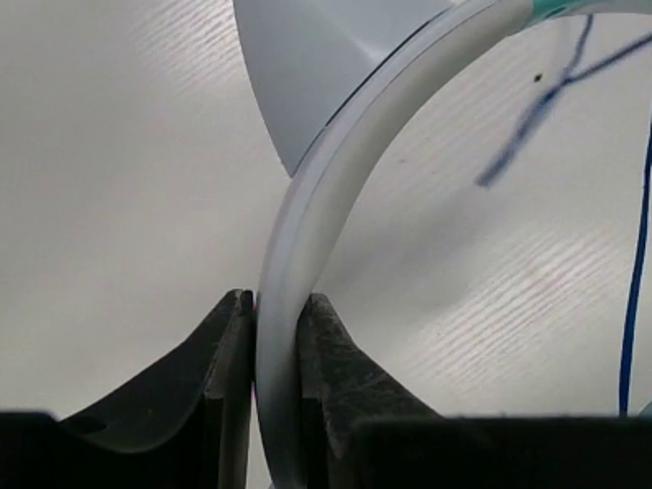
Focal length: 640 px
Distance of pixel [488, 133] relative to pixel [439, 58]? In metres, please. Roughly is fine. 0.21 m
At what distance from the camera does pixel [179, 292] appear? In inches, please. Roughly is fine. 12 in
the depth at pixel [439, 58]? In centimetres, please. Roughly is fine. 12 cm
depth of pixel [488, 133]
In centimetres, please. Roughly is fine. 32 cm
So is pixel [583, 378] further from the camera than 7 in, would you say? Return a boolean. True
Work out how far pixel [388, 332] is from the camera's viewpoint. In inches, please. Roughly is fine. 13 in
